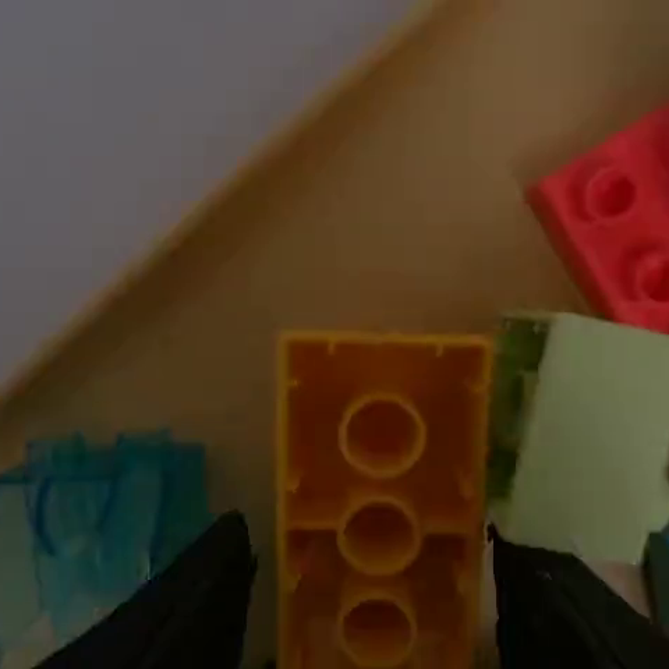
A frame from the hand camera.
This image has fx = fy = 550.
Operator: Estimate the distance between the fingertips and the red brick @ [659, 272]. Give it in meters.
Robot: Looks like 0.067 m.
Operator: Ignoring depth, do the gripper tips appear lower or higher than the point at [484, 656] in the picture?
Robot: In the picture, the gripper tips appear higher than the point at [484, 656].
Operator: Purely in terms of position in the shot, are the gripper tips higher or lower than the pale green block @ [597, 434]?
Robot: The gripper tips are lower in the shot.
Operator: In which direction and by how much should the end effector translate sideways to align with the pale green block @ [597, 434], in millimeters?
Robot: About 30 mm right.
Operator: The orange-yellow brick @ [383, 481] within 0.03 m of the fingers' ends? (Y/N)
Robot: Y
